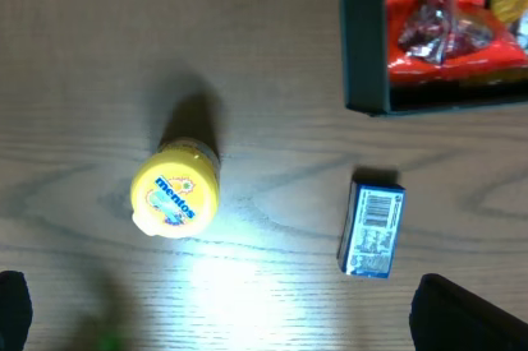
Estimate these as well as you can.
If you stood where the camera is, facing the same way, which way, left or right, would you turn your head to look straight at the red snack packet at [453, 44]?
right
Suppose the image is cut in two down the middle and only the right piece is saved. Is the red snack packet at [453, 44] in the saved piece?
yes
